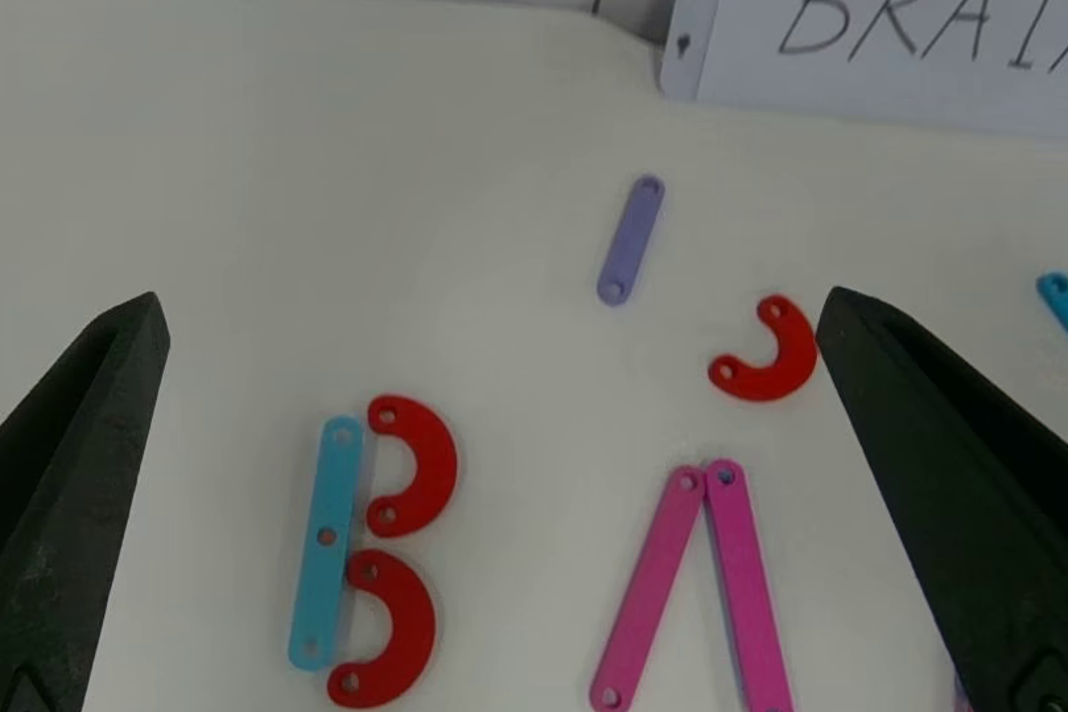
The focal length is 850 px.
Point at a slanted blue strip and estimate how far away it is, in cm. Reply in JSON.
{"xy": [341, 435], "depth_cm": 42.3}
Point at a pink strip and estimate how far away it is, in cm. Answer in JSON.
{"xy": [728, 485], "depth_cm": 42.8}
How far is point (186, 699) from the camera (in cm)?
37.9
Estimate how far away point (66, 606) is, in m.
0.085
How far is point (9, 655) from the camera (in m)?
0.073
